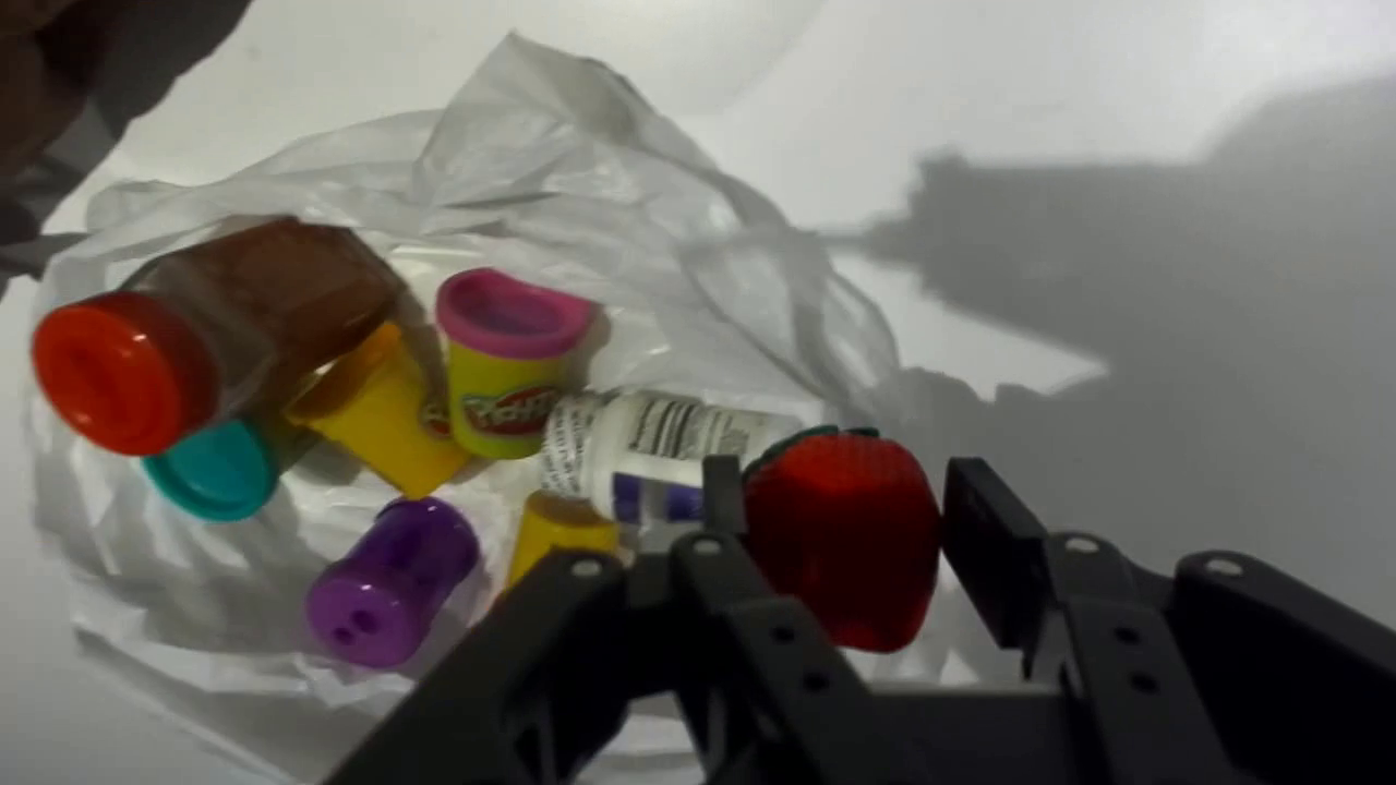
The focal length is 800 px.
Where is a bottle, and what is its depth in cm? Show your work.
Pixel: (167, 352)
Opposite edges: (183, 248), (251, 407)
Apparent size = sqrt((251 - 183)**2 + (407 - 248)**2) = 173 px
Real size ~ 4.9 cm
Distance from the camera = focal length * real size / apparent size = 800 * 4.9 / 173 = 22.7 cm
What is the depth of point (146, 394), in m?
0.21
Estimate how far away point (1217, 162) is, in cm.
24.0
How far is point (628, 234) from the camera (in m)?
0.25
